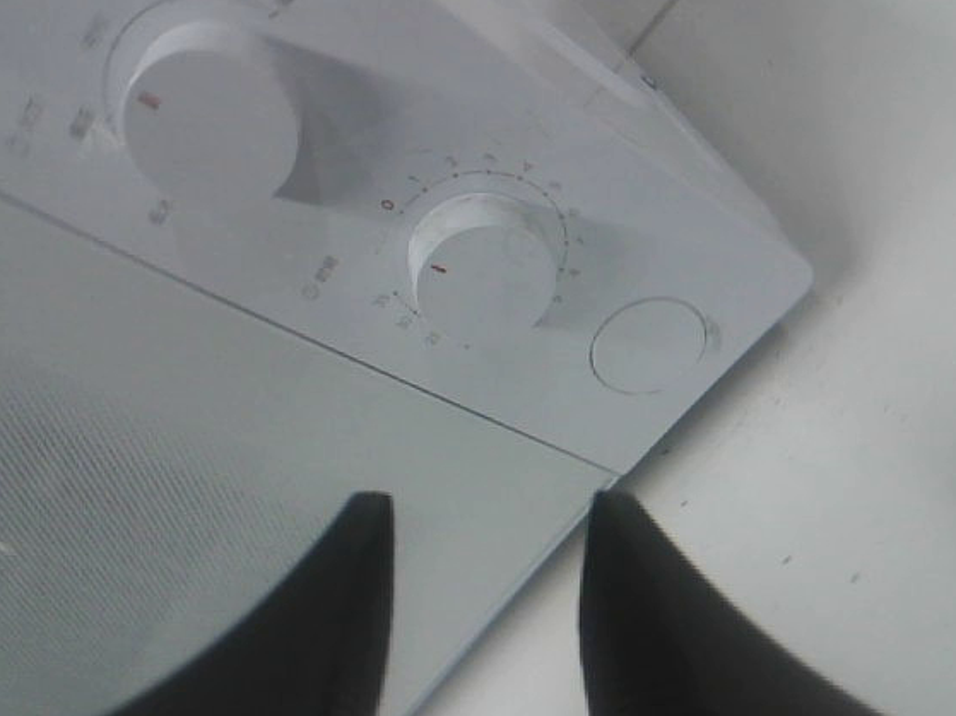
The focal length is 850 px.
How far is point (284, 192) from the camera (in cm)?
20.3
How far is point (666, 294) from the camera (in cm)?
23.1
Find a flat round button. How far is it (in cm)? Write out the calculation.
Position in the image: (650, 344)
Opposite edges: (603, 382), (692, 307)
Apparent size = √((692 - 603)² + (382 - 307)²) = 116 px
Real size ≈ 3.3 cm
Distance from the camera = focal length × real size / apparent size = 850 × 3.3 / 116 = 24.2 cm
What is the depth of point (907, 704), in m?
0.185
